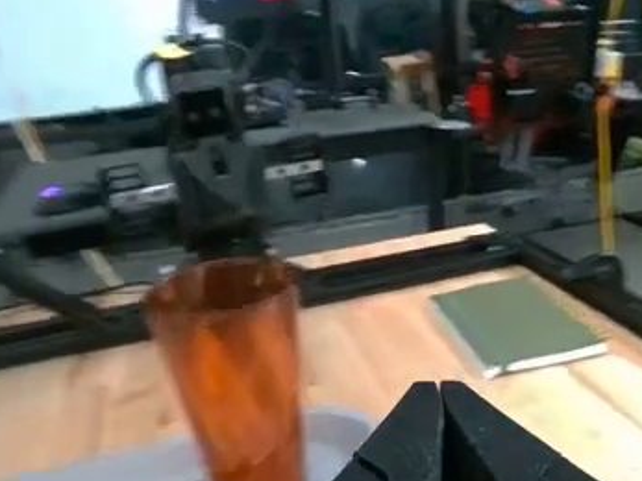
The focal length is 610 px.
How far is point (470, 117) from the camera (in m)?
2.460
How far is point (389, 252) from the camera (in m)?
0.856
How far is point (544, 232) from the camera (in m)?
3.522
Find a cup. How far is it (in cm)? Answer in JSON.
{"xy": [254, 448], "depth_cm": 36.8}
